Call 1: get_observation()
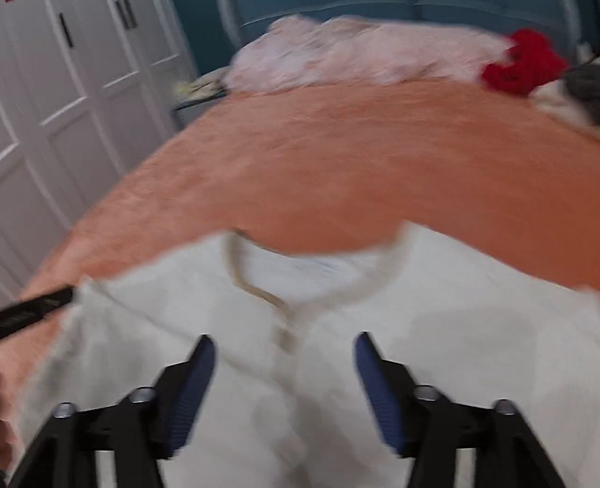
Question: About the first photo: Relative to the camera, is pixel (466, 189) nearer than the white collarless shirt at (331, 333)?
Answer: no

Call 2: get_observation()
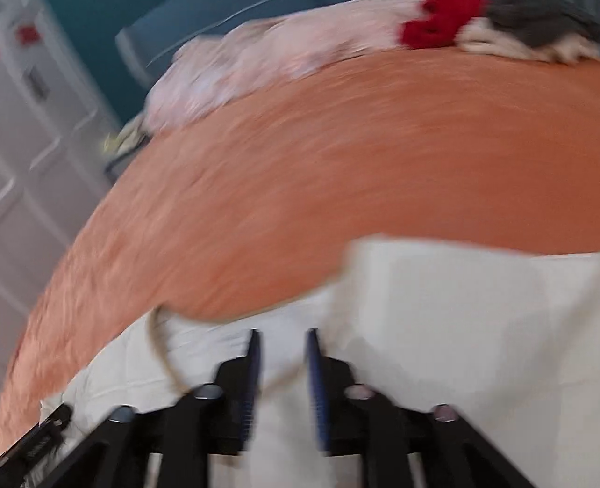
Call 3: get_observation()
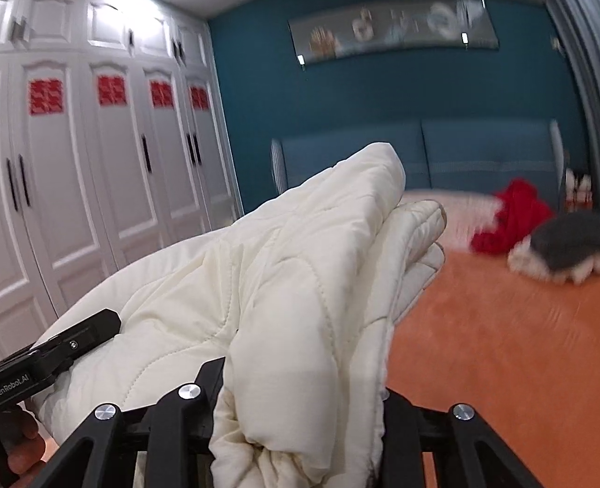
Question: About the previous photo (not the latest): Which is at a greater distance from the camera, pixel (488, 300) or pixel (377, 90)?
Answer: Between pixel (488, 300) and pixel (377, 90), the greater distance from the camera belongs to pixel (377, 90).

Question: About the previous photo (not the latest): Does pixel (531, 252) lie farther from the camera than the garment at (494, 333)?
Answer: yes

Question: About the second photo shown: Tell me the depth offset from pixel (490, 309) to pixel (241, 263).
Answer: Seen from the camera, pixel (241, 263) lies further off than pixel (490, 309) by about 14.0 cm.

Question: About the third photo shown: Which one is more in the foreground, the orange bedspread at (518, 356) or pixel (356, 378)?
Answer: Between the orange bedspread at (518, 356) and pixel (356, 378), the one more in the foreground is pixel (356, 378).

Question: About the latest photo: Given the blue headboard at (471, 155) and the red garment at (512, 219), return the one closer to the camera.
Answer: Of the two, the blue headboard at (471, 155) and the red garment at (512, 219), the one nearest the camera is the red garment.

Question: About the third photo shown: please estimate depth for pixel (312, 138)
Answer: From the lens, pixel (312, 138) is about 177.4 cm away.

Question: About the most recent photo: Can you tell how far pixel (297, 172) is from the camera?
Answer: The image puts pixel (297, 172) at a depth of 184.9 cm.

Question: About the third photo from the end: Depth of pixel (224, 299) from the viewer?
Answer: The range from the camera to pixel (224, 299) is 24.2 cm.

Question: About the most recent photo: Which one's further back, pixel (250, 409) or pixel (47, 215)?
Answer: Seen from the camera, of pixel (250, 409) and pixel (47, 215) the further one is pixel (47, 215).

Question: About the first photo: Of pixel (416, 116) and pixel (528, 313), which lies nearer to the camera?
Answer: Of pixel (416, 116) and pixel (528, 313), the shallower in depth is pixel (528, 313).

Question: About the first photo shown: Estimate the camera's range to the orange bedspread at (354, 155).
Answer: Along the camera's viewing axis, the orange bedspread at (354, 155) is 43.7 cm out.

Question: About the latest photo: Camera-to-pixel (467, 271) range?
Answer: The range from the camera to pixel (467, 271) is 92.9 cm.

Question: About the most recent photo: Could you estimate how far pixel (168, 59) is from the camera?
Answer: The estimated depth of pixel (168, 59) from the camera is 157.5 cm.

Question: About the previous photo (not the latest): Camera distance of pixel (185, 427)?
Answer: The image puts pixel (185, 427) at a depth of 5.7 cm.

